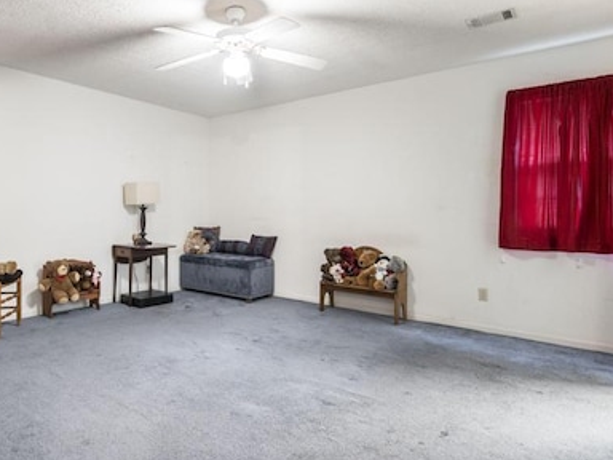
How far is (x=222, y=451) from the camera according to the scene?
215 centimetres

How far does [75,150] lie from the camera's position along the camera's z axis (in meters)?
4.83

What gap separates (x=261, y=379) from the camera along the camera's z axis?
10.1 feet

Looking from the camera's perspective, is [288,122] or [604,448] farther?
[288,122]

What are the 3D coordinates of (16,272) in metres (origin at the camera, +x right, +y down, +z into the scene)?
(-2.66, 0.39, 3.85)

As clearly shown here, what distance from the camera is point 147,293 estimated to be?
5445mm

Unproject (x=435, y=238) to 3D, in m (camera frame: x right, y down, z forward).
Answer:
(1.27, 0.08, 4.96)

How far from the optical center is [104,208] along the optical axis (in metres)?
5.19

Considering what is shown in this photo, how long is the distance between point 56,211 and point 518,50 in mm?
4808

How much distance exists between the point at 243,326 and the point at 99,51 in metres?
2.88

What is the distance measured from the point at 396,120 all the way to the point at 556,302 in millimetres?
2274

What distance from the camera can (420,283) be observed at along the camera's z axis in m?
5.03

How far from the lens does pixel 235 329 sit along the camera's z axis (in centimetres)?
430

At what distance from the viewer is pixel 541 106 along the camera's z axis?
14.0 feet

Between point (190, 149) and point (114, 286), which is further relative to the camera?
point (190, 149)

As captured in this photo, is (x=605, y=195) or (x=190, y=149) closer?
(x=605, y=195)

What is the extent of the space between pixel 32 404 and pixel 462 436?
2324 mm

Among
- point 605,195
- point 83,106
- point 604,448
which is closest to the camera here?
point 604,448

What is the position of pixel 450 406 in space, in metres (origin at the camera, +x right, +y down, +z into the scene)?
(0.81, 1.01, 2.86)

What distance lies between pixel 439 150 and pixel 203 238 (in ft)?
10.6

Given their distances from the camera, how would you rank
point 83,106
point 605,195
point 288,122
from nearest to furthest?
point 605,195
point 83,106
point 288,122

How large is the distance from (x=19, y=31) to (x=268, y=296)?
403cm

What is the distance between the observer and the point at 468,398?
3.01m
